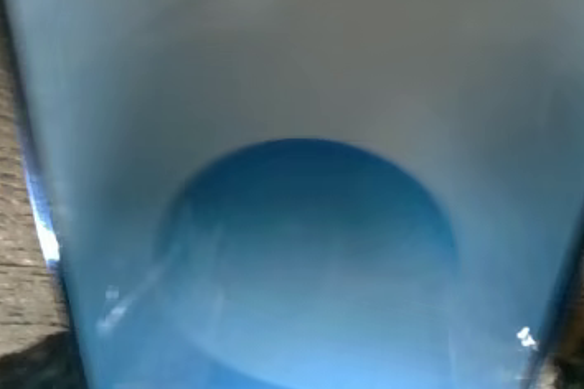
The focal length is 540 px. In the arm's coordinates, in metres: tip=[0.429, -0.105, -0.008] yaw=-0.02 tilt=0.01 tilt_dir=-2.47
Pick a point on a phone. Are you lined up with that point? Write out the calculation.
Phone: pixel (330, 66)
Going straight down, the gripper lands at: (338, 365)
Offset right in the picture ≈ -0.001 m
Offset up in the picture ≈ 0.055 m
Picture right, in the arm's axes = (cos(yaw), sin(yaw)) = (cos(-0.02), sin(-0.02)) = (1.000, -0.020)
Picture up, in the arm's axes = (-sin(yaw), cos(yaw)) = (0.020, 1.000)
Move = offset right × picture right + offset up × picture up = -0.001 × (1.000, -0.020) + 0.055 × (0.020, 1.000) = (0.000, 0.055) m
Goal = tip + move = (0.429, -0.105) + (0.000, 0.055) = (0.429, -0.050) m
Length of the move = √(0.000² + 0.055²) = 0.055 m
Lined up (within 0.02 m)? 0.055 ≥ 0.02, so no
